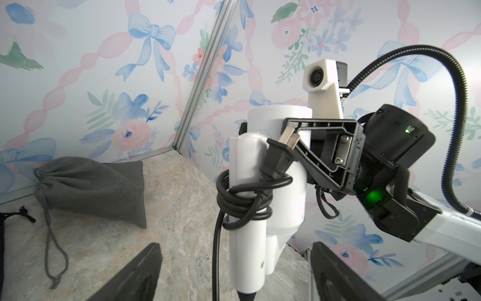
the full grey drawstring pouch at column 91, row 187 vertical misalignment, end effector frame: 14 cm down
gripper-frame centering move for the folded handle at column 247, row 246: 1 cm right and 5 cm down
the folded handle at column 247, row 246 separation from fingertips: 6 cm
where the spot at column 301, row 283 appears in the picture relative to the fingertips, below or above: below
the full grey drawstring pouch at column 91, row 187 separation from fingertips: 42 cm
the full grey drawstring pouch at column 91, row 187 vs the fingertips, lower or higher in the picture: higher
